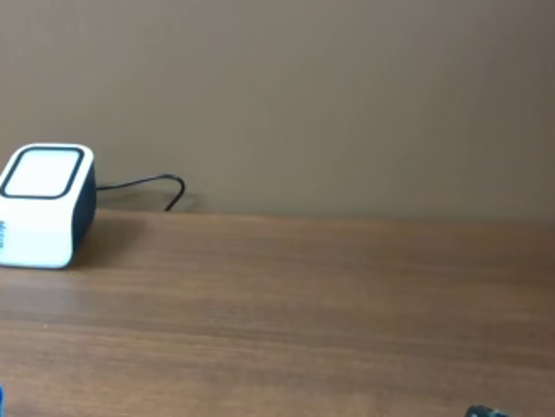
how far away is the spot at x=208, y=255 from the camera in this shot approximately 533 millimetres
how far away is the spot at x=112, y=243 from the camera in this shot approximately 545 millimetres
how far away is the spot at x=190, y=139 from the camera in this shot approximately 604 millimetres
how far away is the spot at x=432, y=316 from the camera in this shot approximately 461 millimetres
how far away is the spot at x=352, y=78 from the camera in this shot approximately 579 millimetres
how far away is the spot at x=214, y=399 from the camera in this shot approximately 355 millimetres
